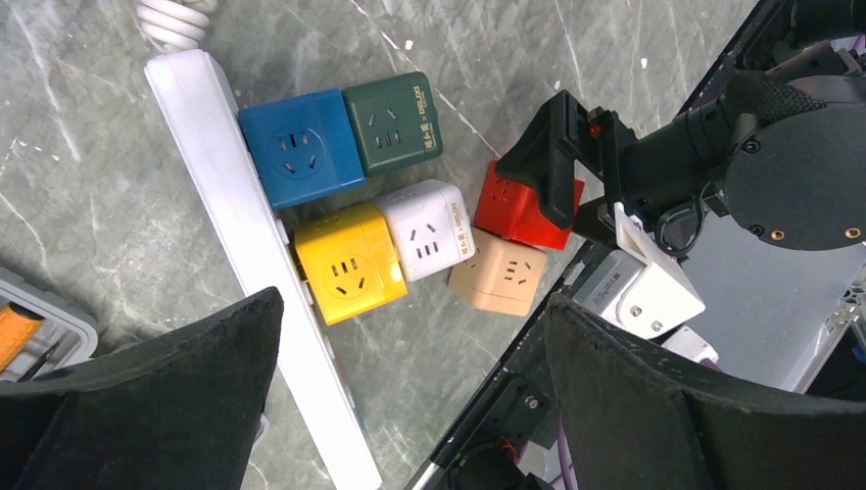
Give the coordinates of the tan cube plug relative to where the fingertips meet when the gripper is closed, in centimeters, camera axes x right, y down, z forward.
(5.5, 0.8, 19.2)
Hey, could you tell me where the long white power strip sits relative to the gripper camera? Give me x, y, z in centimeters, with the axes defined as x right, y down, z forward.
(-11.8, -8.3, 21.0)
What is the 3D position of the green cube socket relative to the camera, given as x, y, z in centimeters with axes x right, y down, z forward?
(-2.6, -9.0, 27.6)
